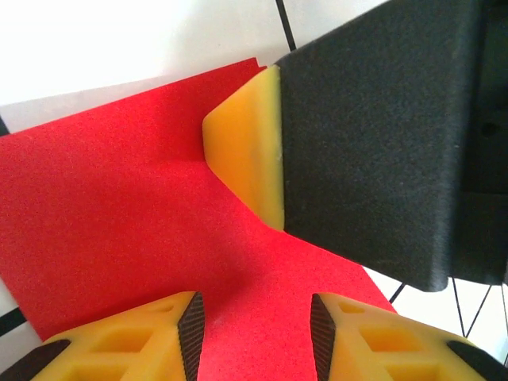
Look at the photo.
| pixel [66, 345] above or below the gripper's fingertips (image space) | below |
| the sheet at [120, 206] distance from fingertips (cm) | 4.9 |
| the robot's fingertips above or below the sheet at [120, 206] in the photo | below |
